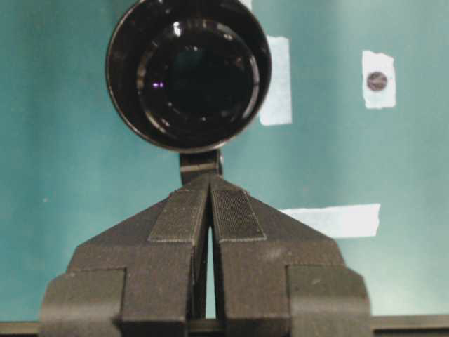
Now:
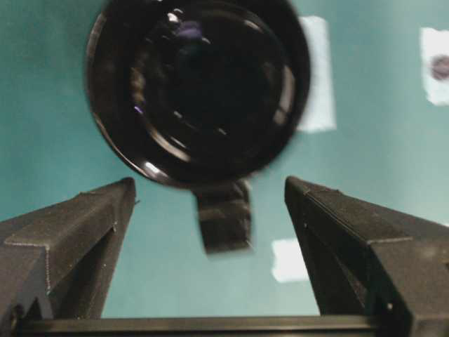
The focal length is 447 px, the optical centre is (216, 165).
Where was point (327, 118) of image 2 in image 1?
[287, 115]
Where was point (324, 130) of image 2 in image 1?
[284, 125]
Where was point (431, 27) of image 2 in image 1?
[369, 49]
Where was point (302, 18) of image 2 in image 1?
[271, 37]
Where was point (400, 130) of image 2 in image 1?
[343, 129]
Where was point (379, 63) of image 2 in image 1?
[329, 75]
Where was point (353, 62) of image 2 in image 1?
[309, 73]
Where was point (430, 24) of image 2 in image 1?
[368, 47]
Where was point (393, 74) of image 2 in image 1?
[339, 84]
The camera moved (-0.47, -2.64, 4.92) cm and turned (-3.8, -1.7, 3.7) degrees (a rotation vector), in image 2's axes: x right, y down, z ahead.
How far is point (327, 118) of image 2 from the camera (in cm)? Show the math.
Same point in image 1: (287, 115)
Lens distortion: small
Without the rotation = (287, 115) rotated by (3.8, 1.7, -3.7) degrees = (297, 79)
Disparity in y = 79 − 118 = -39 px
Pixels from centre = 79 − 165 = -86 px
Depth = (focal length × move down − pixels from centre × move ahead) / disparity = (447 × (-2.64) − (-86) × 4.92) / (-39) = (-1180.08 − (-423.12)) / (-39) = -756.96 / (-39) = 19.4 cm
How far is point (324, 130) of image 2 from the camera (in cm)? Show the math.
Same point in image 1: (284, 125)
Lens distortion: small
Without the rotation = (284, 125) rotated by (3.8, 1.7, -3.7) degrees = (295, 90)
Disparity in y = 90 − 130 = -40 px
Pixels from centre = 90 − 165 = -75 px
Depth = (focal length × move down − pixels from centre × move ahead) / disparity = (447 × (-2.64) − (-75) × 4.92) / (-40) = (-1180.08 − (-369)) / (-40) = -811.08 / (-40) = 20.3 cm
